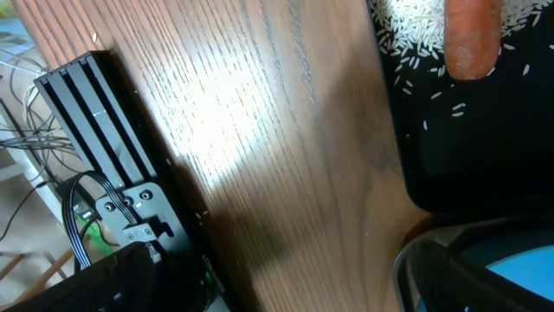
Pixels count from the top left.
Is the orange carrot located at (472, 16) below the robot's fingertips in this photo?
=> no
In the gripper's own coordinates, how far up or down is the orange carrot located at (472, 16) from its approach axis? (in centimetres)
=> up: 7.4 centimetres
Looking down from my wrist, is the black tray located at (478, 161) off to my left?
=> no
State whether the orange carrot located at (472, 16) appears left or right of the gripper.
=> right
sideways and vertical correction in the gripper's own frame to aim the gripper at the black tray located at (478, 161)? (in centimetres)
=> right: 14.9 centimetres and down: 2.2 centimetres
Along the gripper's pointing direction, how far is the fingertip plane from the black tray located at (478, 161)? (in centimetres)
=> 11.4 centimetres
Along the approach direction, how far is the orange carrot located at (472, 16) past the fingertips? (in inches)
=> 4.1 inches
